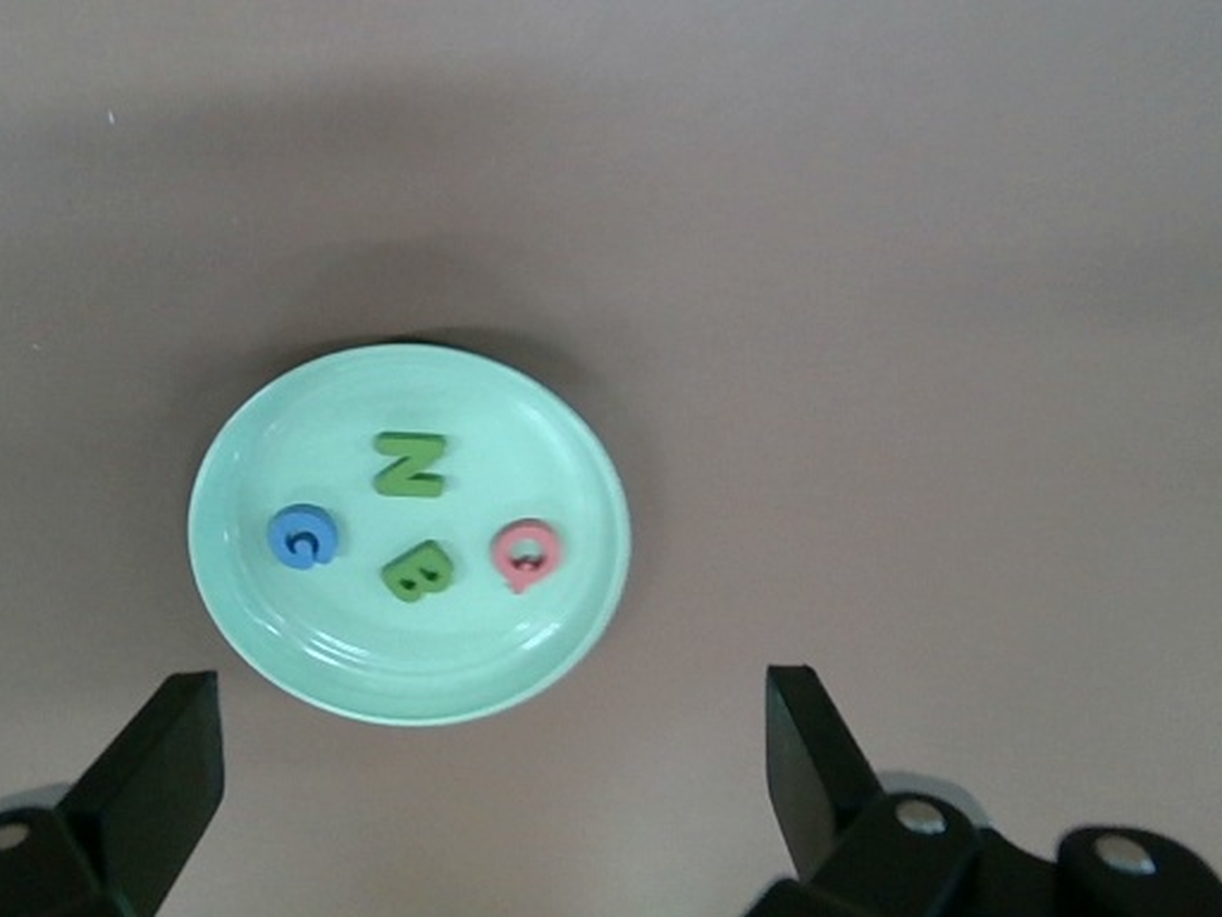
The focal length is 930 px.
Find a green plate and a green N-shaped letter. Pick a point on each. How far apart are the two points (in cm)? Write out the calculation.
Green plate: pixel (461, 581), depth ≈ 45.2 cm
Green N-shaped letter: pixel (418, 450), depth ≈ 42.2 cm
Gap in the image plane ≈ 7.0 cm
Depth gap = 45.2 − 42.2 = 3.0 cm
Straight-line distance = √(gap in the image plane² + depth gap²) = √(7.0² + 3.0²) = 7.6 cm
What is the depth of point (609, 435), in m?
0.43
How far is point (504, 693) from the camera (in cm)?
45.3
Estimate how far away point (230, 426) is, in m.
0.40
